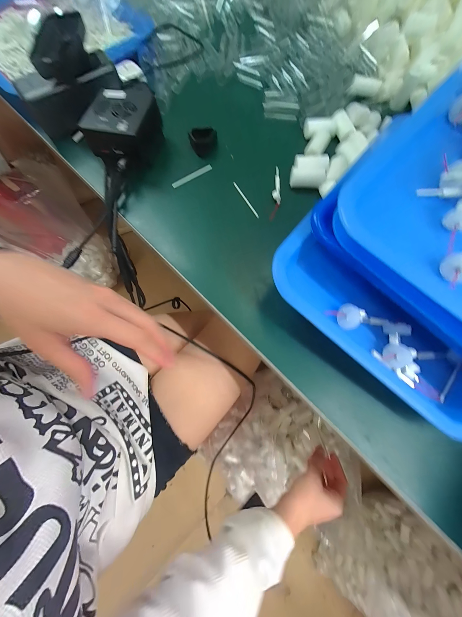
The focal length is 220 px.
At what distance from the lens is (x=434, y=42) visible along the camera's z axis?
0.309 m

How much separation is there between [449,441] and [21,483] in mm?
374

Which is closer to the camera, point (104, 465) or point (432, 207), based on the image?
point (432, 207)

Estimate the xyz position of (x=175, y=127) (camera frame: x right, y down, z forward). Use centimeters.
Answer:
(-8.2, -26.9, 32.0)

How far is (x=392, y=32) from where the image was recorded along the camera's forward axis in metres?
0.312

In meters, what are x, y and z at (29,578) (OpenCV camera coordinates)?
(-0.129, 0.172, 0.138)

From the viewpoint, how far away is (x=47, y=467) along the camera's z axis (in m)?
0.193

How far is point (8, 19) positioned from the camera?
40.9 cm

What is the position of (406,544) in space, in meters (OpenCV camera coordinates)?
(0.460, 0.616, 0.564)

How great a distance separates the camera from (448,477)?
200 mm

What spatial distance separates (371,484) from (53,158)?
146.7 cm

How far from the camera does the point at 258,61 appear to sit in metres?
0.358

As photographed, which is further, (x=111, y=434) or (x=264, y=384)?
(x=264, y=384)

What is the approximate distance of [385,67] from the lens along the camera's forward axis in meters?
0.336

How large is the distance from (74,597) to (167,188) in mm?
407

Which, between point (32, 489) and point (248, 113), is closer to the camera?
point (32, 489)

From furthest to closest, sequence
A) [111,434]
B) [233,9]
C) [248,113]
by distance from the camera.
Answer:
[233,9]
[248,113]
[111,434]

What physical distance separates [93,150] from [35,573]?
41.3 centimetres

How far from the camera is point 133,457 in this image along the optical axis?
11.50 inches

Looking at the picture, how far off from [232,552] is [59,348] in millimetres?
312

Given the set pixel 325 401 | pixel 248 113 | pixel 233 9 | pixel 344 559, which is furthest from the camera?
pixel 344 559

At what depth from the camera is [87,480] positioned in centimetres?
25.2

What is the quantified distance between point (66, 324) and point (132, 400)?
9.01 inches
